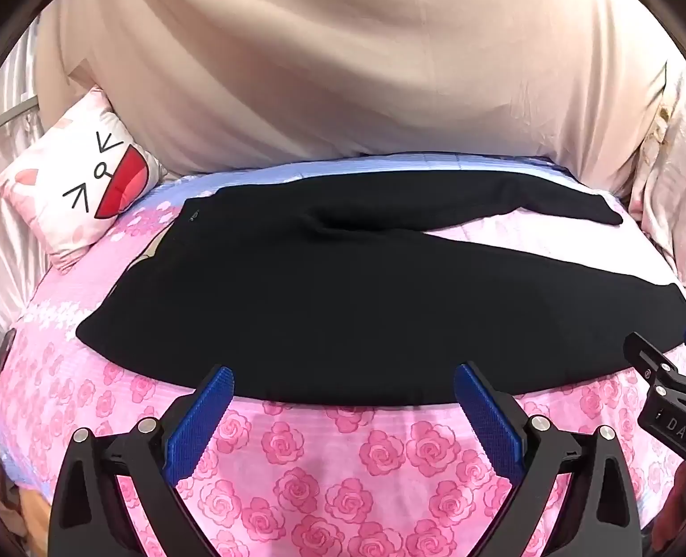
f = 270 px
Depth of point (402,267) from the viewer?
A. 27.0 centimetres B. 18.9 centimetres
A

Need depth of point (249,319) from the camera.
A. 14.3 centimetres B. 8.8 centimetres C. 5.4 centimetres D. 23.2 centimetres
D

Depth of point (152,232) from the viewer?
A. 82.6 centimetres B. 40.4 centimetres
B

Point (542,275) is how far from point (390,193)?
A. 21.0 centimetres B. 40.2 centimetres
A

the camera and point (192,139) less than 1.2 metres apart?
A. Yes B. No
A

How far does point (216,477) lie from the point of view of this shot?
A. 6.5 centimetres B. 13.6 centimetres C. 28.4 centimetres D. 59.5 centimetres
B

